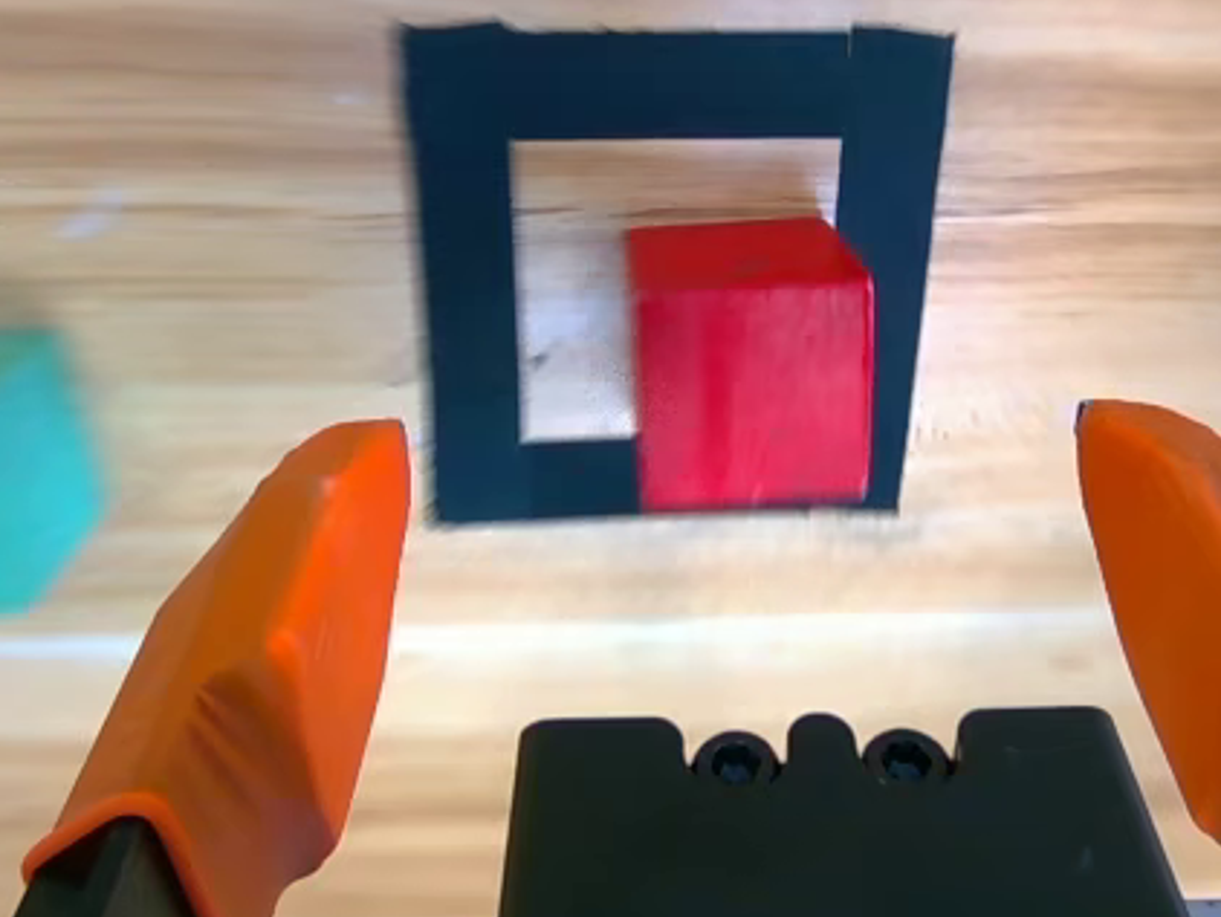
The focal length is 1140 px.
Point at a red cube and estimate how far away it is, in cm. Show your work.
Position in the image: (750, 310)
Endpoints: (637, 370), (871, 358)
Size in pixels = √((871 − 637)² + (370 − 358)²) = 234 px
Physical size ≈ 3.8 cm
Depth = focal length × physical size / size in pixels = 1140 × 3.8 / 234 = 18.5 cm
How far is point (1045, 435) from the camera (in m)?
0.248
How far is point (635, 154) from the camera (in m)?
0.217
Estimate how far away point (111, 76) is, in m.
0.204
